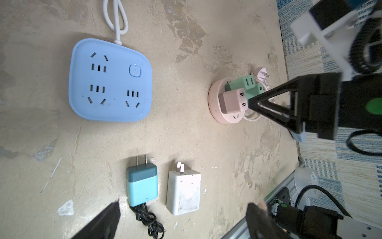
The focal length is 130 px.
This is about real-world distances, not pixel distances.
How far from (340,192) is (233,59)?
0.658m

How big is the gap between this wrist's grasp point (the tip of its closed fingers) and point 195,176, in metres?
0.143

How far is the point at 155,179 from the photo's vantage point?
0.196 meters

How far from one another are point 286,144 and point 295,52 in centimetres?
37.0

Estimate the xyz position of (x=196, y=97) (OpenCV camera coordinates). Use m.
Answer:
(0.024, -0.035, 0.272)

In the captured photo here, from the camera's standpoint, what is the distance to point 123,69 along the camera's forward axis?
0.170m

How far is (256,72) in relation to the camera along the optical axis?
0.395 meters

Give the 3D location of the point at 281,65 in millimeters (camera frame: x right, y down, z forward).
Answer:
(368, -181, 504)

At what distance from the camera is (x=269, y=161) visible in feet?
1.430

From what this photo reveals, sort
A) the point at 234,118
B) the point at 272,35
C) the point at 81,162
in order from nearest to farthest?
the point at 81,162
the point at 234,118
the point at 272,35

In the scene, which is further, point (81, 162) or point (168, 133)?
point (168, 133)

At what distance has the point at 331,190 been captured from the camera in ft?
1.769

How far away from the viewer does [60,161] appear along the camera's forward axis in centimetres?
16.2

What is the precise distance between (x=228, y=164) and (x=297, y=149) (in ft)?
1.457

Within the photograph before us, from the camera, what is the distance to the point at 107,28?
18.7cm

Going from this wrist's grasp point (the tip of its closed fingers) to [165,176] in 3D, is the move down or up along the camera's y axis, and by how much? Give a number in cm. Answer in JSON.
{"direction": "down", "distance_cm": 4.9}

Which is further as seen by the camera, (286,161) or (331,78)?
(286,161)

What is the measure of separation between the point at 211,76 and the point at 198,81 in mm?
39

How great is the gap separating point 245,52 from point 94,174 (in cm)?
42.5

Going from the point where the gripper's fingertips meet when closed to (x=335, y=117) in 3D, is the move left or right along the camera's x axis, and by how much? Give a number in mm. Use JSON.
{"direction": "right", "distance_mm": 165}

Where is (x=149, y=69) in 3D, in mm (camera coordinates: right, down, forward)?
(-50, -62, 189)

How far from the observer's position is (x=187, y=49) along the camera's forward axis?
26.3cm

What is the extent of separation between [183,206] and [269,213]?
0.327 meters

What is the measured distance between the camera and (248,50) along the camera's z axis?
0.380 meters

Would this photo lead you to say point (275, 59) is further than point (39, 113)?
Yes

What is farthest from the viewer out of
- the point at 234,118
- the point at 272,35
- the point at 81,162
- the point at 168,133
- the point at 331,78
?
the point at 272,35

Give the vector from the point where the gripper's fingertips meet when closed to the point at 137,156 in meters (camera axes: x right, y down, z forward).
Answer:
(-0.074, 0.008, 0.113)
